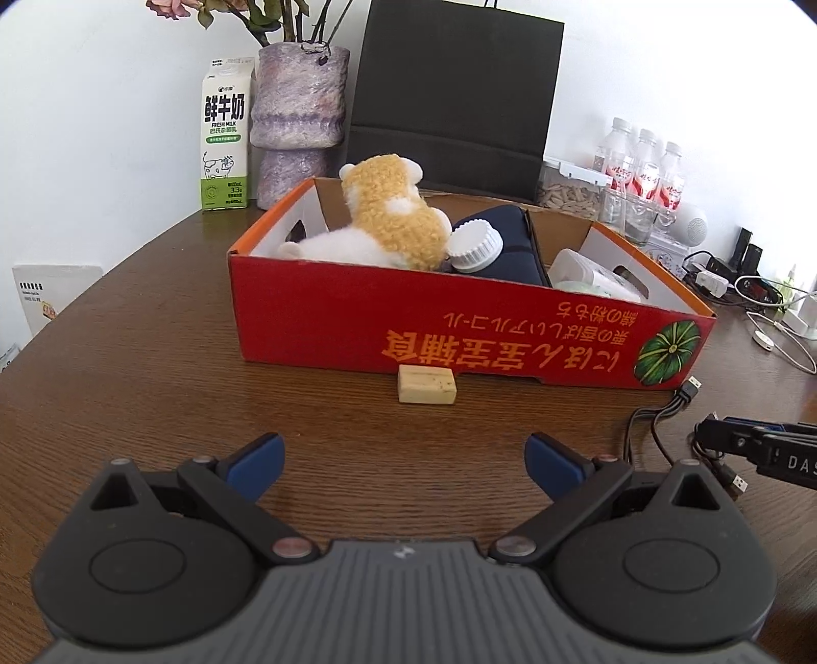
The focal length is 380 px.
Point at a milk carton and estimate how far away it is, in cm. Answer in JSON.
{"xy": [224, 138], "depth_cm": 43.8}
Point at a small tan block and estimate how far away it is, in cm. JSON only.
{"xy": [426, 385], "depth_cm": 20.9}
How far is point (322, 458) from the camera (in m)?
0.173
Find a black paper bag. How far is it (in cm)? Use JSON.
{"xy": [449, 97], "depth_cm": 40.8}
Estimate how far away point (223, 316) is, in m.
0.262
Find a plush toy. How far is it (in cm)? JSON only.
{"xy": [393, 219], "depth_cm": 23.9}
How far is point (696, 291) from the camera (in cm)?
47.8
